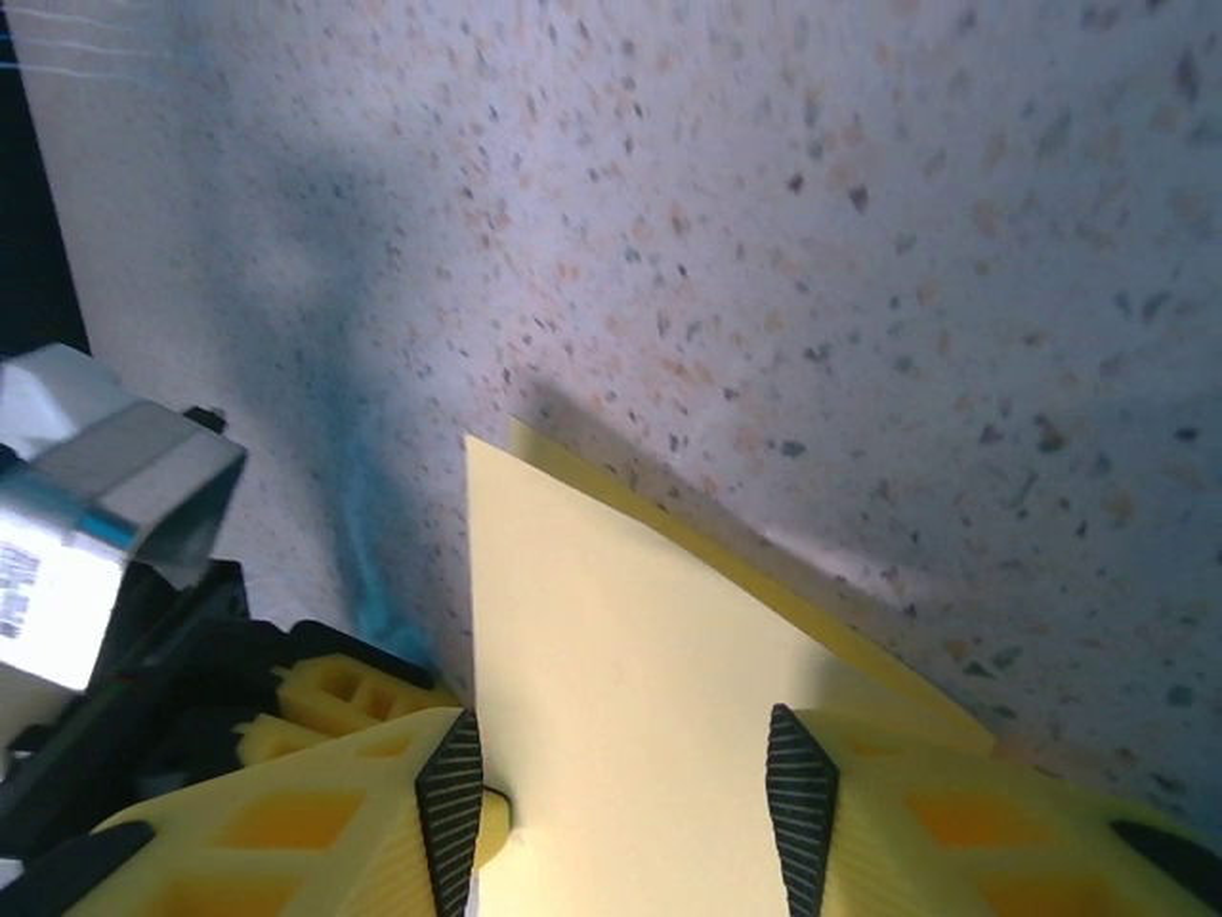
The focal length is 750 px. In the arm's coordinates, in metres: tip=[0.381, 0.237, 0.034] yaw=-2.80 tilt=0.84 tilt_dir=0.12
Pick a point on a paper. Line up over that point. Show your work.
Paper: at (634, 673)
Going straight down, the gripper lands at: (746, 670)
Gap right in the image ≈ -0.024 m
Gap up in the image ≈ -0.012 m
Image right, in the arm's axes = (cos(yaw), sin(yaw)) = (cos(-2.80), sin(-2.80)) = (-0.942, -0.335)
Image up, in the arm's axes = (-sin(yaw), cos(yaw)) = (0.335, -0.942)
Move = gap right * image right + gap up * image up = -0.024 * (-0.942, -0.335) + (-0.012) * (0.335, -0.942) = (0.019, 0.019) m
Goal = tip + move = (0.381, 0.237) + (0.019, 0.019) = (0.400, 0.256) m
Distance to move = sqrt(0.019^2 + 0.019^2) = 0.027 m
Lined up already (within 0.02 m)? 0.027 >= 0.02, so no
